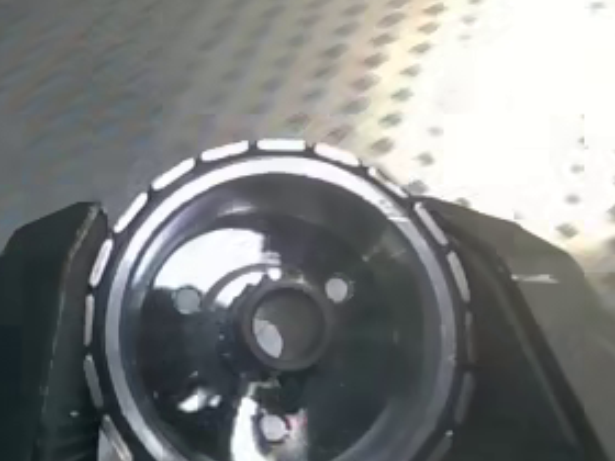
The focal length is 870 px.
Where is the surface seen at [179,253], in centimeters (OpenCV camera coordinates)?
(-1.3, 0.2, 8.9)

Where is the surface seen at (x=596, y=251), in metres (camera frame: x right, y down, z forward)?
(0.082, 0.005, 0.264)

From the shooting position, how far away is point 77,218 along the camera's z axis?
8.9cm

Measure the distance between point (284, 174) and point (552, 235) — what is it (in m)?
0.190

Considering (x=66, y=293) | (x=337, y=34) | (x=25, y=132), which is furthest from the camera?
(x=337, y=34)

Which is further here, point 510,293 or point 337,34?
point 337,34

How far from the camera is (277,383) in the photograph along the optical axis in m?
0.088

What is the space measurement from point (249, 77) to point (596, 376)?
24.4 cm

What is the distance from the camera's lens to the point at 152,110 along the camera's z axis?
0.285m

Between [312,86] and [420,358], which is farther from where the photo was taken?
[312,86]

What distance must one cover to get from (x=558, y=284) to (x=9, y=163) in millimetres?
215

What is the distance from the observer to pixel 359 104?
0.984ft

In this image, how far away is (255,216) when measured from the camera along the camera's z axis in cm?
9.2

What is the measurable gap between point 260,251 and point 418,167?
7.68 inches

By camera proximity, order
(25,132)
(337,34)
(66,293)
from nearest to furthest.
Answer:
(66,293), (25,132), (337,34)

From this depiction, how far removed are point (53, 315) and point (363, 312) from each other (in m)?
0.032

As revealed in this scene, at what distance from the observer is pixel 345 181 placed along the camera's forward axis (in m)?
0.091

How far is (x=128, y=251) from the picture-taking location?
0.086m

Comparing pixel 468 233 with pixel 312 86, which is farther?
pixel 312 86

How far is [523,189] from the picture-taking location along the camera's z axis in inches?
10.99

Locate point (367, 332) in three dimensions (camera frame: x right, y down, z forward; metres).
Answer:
(0.006, 0.010, 0.089)

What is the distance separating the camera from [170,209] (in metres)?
0.088
